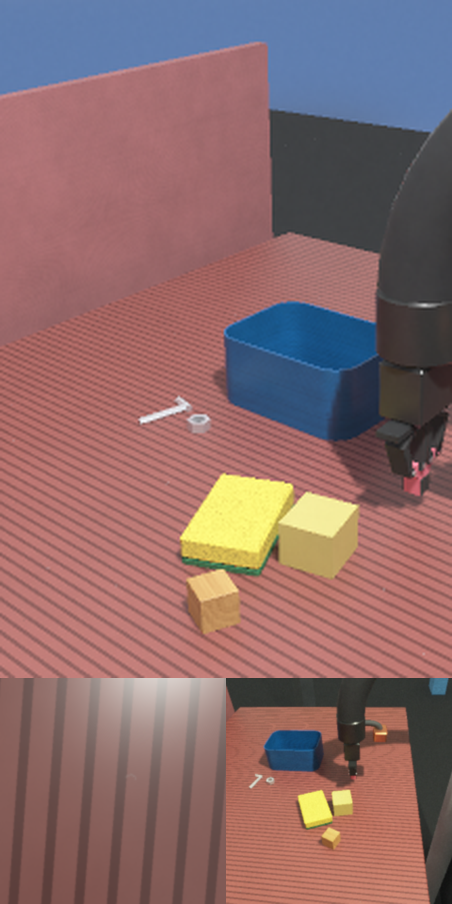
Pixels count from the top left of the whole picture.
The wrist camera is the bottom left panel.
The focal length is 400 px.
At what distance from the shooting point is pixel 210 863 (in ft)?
0.468

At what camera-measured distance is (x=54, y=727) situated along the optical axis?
132 millimetres

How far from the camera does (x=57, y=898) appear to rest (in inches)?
5.32

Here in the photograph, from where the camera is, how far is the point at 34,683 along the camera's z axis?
0.426ft

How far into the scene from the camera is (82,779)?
0.134 m

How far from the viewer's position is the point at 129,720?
13.5cm

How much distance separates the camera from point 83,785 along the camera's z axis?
13.4 centimetres
